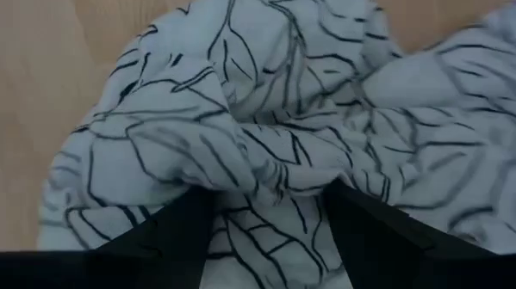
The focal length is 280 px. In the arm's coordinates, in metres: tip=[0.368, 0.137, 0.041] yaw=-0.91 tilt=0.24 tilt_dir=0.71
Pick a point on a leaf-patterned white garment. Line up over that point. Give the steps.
Leaf-patterned white garment: at (249, 115)
Going straight down, the gripper lands at: (270, 189)
Gap right in the image: about -0.009 m
Gap up in the image: about 0.028 m
Image right, in the arm's axes = (cos(yaw), sin(yaw)) = (cos(-0.91), sin(-0.91)) = (0.614, -0.790)
Image up, in the arm's axes = (-sin(yaw), cos(yaw)) = (0.790, 0.614)
Move = gap right * image right + gap up * image up = -0.009 * (0.614, -0.790) + 0.028 * (0.790, 0.614) = (0.017, 0.024) m
Goal = tip + move = (0.368, 0.137) + (0.017, 0.024) = (0.385, 0.161) m
Length of the move = sqrt(0.017^2 + 0.024^2) = 0.029 m
Lined up before the move (within 0.02 m)? 0.029 >= 0.02, so no
